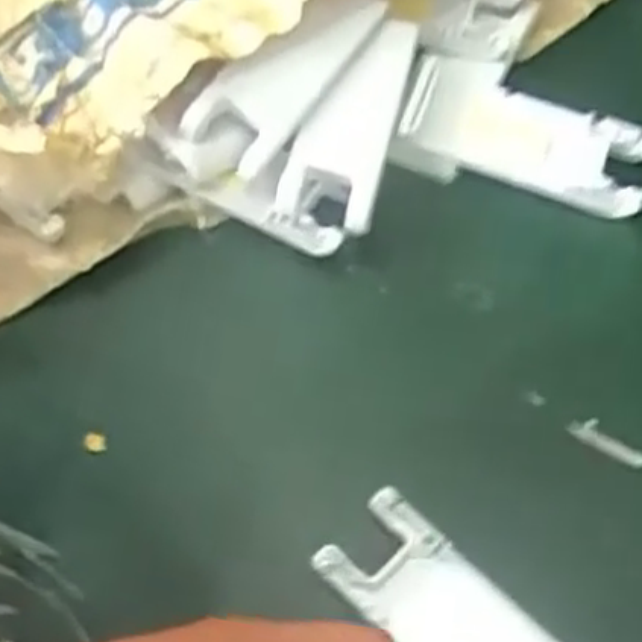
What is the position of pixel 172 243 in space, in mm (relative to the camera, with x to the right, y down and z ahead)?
(-63, -33, 466)

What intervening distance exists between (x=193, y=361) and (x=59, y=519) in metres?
0.082

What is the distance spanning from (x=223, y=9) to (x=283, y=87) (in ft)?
0.143

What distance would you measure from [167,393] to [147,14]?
16.4cm

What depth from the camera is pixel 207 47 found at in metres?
0.452

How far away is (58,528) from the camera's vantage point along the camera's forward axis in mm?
405

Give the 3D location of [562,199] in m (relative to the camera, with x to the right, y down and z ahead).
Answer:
(0.103, -0.052, 0.453)

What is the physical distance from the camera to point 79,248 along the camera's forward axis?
0.457 m

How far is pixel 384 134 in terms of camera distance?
1.520ft

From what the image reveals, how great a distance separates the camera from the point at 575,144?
17.88 inches

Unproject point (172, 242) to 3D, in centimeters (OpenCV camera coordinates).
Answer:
(-6.3, -3.3, 46.7)

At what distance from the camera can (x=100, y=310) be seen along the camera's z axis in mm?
462

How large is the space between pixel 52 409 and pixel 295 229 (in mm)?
121

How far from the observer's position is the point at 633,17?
488mm

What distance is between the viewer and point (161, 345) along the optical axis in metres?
0.451

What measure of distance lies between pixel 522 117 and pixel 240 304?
0.145 meters

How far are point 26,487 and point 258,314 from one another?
11.3 centimetres

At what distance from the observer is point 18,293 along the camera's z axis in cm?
45.4

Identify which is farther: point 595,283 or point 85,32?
point 85,32
